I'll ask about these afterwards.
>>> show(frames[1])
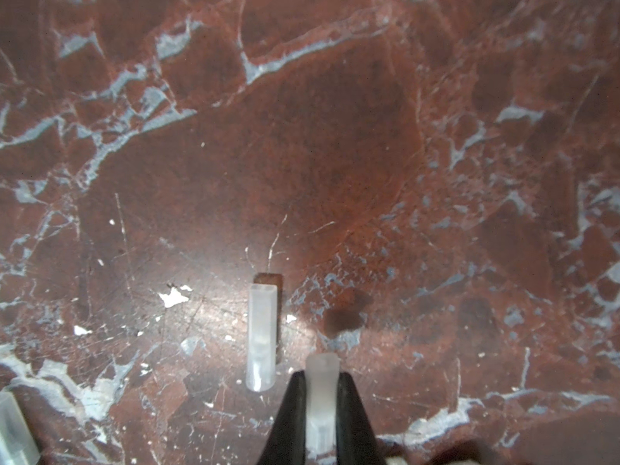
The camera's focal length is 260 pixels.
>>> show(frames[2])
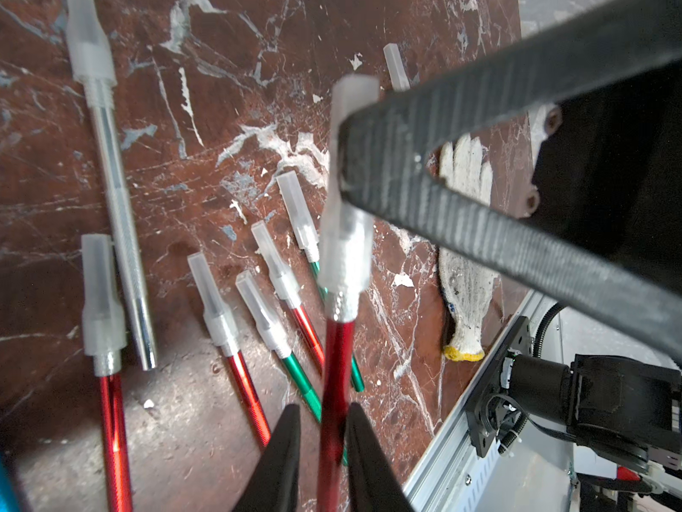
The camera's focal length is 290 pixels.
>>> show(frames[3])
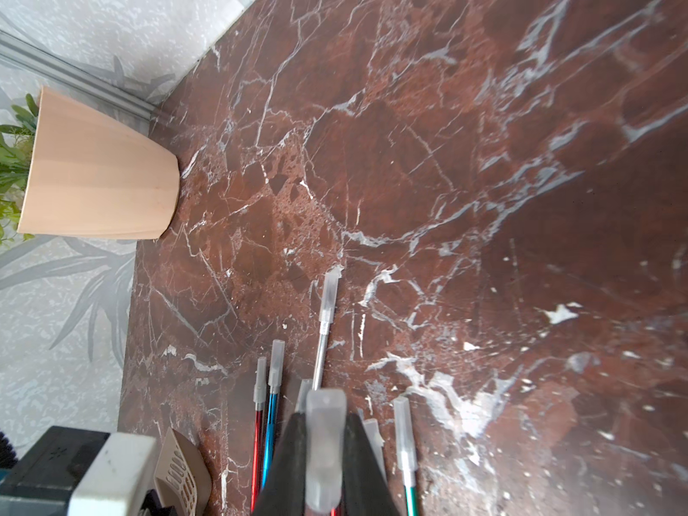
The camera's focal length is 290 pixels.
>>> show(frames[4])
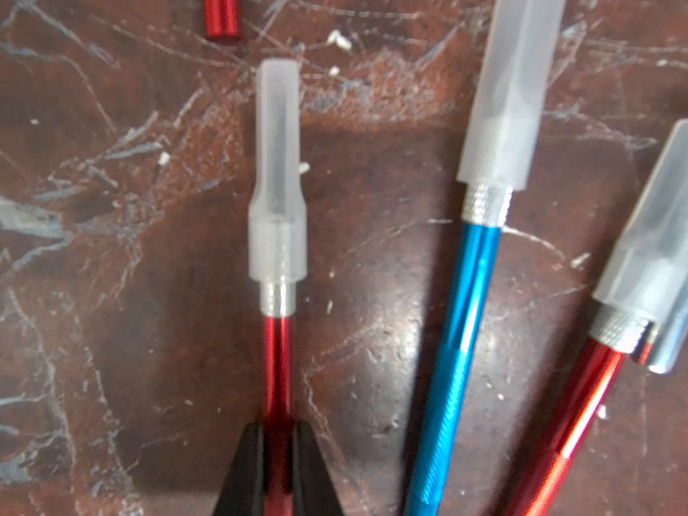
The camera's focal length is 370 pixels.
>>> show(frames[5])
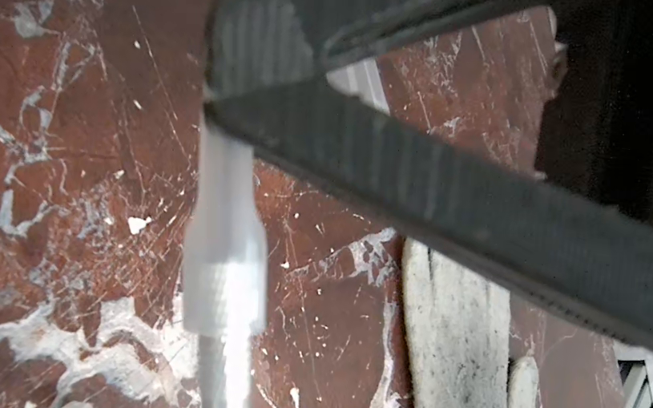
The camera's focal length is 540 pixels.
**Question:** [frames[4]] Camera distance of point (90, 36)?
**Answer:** Judging by eye, point (90, 36) is 0.065 meters from the camera.

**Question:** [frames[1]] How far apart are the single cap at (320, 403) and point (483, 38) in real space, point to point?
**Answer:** A straight line from the single cap at (320, 403) to point (483, 38) would be 0.127 meters long.

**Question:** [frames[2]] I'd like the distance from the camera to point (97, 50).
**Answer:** The distance from the camera to point (97, 50) is 0.095 meters.

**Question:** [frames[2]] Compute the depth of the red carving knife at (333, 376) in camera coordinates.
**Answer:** The depth of the red carving knife at (333, 376) is 0.074 meters.

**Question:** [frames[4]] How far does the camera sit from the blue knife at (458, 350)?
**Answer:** The camera is separated from the blue knife at (458, 350) by 0.091 meters.

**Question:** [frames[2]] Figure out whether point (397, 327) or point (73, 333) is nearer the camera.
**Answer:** Weighing point (73, 333) against point (397, 327) for camera distance, the nearer is point (73, 333).

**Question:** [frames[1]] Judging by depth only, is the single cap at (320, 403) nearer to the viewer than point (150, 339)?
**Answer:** yes

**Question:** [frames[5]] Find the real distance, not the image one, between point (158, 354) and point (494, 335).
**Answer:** A straight line from point (158, 354) to point (494, 335) would be 0.231 meters long.

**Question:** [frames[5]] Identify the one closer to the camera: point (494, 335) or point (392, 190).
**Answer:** Between point (494, 335) and point (392, 190), the lens is nearest to point (392, 190).

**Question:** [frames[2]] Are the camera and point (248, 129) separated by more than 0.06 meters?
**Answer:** yes

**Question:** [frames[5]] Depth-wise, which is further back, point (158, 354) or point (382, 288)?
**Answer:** Of point (158, 354) and point (382, 288), the camera is farther from point (382, 288).

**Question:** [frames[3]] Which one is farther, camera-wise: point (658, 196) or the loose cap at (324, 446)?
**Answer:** Out of point (658, 196) and the loose cap at (324, 446), the one further from the camera is point (658, 196).

